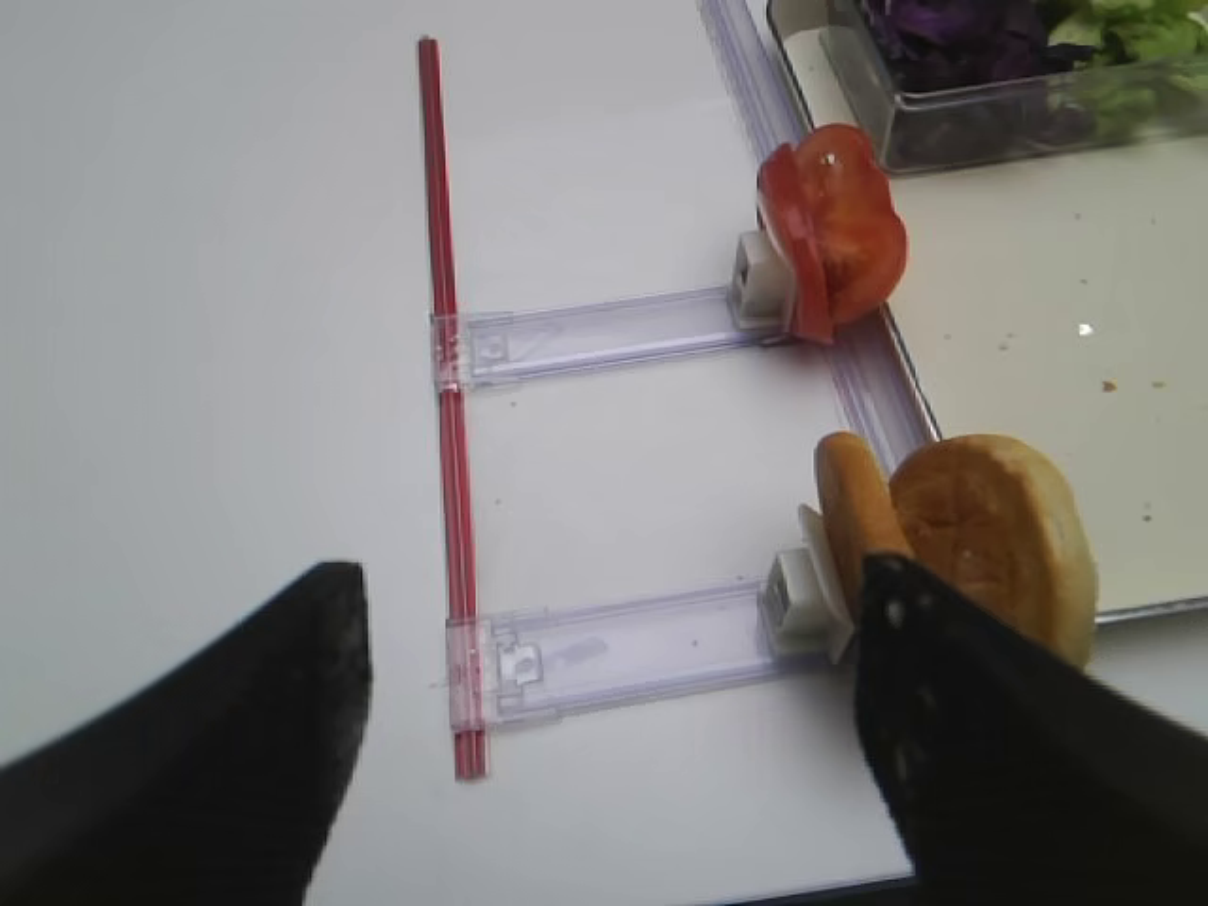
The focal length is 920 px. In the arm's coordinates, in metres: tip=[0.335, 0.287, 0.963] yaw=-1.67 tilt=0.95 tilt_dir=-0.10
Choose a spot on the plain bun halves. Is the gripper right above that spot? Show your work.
Plain bun halves: at (982, 548)
Spot straight below the gripper: (613, 854)
Error right in the picture ≈ 0.113 m
Error up in the picture ≈ 0.075 m
Picture right, in the arm's axes = (cos(yaw), sin(yaw)) = (cos(-1.67), sin(-1.67)) = (-0.099, -0.995)
Picture up, in the arm's axes = (-sin(yaw), cos(yaw)) = (0.995, -0.099)
Move = error right * picture right + error up * picture up = 0.113 * (-0.099, -0.995) + 0.075 * (0.995, -0.099) = (0.063, -0.120) m
New position = tip + move = (0.335, 0.287) + (0.063, -0.120) = (0.398, 0.167) m
Distance to move = sqrt(0.063^2 + (-0.120)^2) = 0.136 m
Lined up (within 0.02 m)? 0.136 >= 0.02, so no
